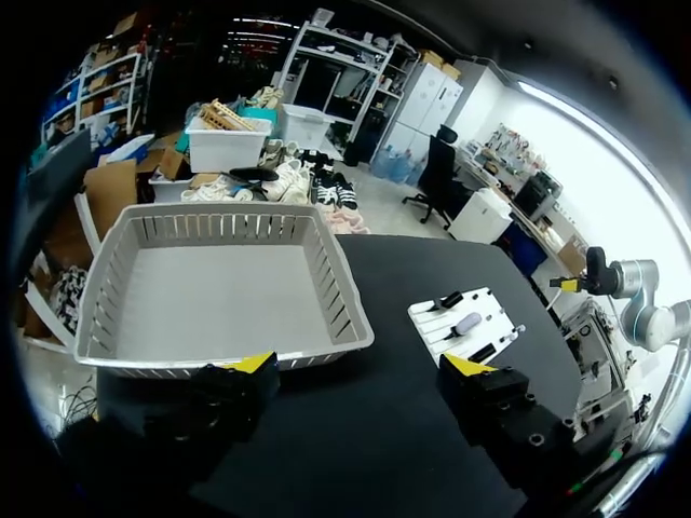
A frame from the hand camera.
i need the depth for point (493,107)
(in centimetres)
Maybe 267.9 centimetres.
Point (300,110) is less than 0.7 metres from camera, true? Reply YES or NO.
NO
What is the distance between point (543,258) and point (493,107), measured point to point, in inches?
Looks like 107.7 inches.
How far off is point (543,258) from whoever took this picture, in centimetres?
Estimated at 220.5 centimetres.
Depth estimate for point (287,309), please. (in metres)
That's 0.305 metres.
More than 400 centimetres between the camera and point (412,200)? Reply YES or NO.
NO
